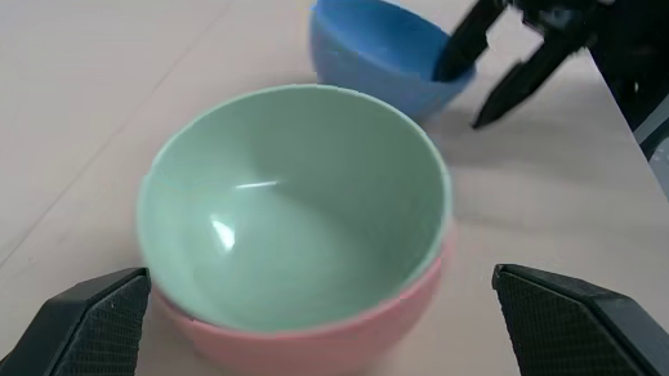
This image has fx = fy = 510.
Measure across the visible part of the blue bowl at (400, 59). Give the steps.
Real size ≈ 11.3 cm
Edge pixels: (311, 25), (466, 85)
Size in pixels = sqrt((466 - 311)^2 + (85 - 25)^2) = 166 px
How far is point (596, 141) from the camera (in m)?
0.348
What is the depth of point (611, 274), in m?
0.259
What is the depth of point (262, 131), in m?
0.256
